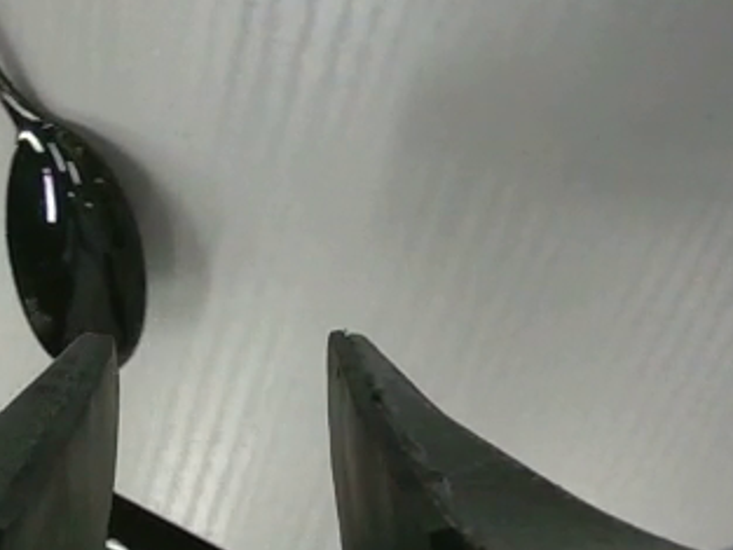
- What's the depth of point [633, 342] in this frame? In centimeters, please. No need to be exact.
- 19 cm.
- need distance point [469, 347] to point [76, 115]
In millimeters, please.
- 94 mm.
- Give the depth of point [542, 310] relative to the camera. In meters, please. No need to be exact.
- 0.19 m.
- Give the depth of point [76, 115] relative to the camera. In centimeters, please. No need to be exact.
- 21 cm.
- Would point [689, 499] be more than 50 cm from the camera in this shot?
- No.
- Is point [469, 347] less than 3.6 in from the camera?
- No.
